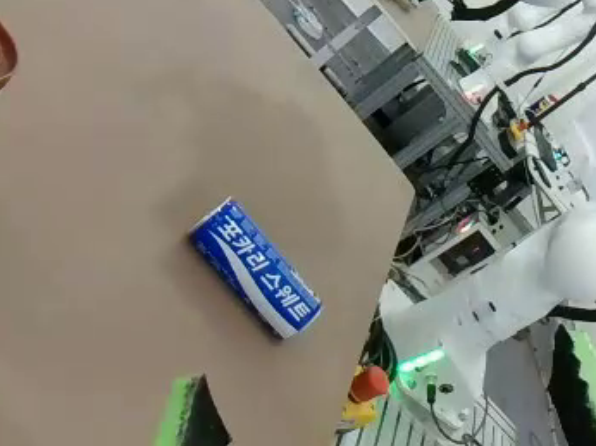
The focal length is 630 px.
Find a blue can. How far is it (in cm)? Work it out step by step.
Position in the image: (228, 236)
Endpoints: (209, 215), (303, 327)
Apparent span = √((303 − 209)² + (327 − 215)²) = 146 px
Real span ≈ 12.8 cm
Depth = focal length × real span / apparent span = 630 × 12.8 / 146 = 55.2 cm
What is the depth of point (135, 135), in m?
0.566
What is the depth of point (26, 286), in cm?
38.8
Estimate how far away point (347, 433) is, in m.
0.789
